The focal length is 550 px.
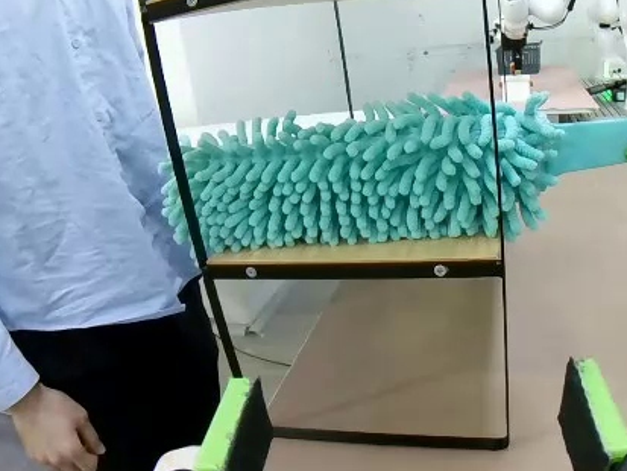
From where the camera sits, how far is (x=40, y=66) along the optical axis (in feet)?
1.74

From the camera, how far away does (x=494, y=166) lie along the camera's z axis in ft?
1.01

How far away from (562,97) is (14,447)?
2403mm

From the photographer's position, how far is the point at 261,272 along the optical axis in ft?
1.20

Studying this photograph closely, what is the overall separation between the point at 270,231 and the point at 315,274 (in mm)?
47

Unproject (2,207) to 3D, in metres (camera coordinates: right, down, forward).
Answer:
(-0.336, -0.027, 0.526)

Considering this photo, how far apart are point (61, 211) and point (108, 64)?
7.46 inches

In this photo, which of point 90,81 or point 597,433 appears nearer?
point 597,433

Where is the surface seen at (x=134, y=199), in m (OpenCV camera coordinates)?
(-0.214, -0.041, 0.632)

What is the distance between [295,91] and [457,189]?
2526 mm

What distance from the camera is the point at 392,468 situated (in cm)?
37.9

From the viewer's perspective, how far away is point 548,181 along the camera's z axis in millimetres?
316

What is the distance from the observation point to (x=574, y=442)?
0.372 ft

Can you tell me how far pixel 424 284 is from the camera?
2.032 feet

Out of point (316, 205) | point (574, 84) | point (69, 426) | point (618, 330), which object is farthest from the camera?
point (574, 84)

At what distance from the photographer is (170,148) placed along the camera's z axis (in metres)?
0.36

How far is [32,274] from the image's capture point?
1.827 ft

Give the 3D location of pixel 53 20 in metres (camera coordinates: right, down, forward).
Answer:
(-0.298, -0.236, 0.540)

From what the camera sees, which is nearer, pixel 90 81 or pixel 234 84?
pixel 90 81

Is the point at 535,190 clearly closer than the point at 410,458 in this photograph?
Yes

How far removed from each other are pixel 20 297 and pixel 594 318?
60.8 centimetres

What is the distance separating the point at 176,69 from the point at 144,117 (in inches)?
52.65

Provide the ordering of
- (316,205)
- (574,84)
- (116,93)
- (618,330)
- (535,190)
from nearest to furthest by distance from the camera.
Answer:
(535,190)
(316,205)
(618,330)
(116,93)
(574,84)
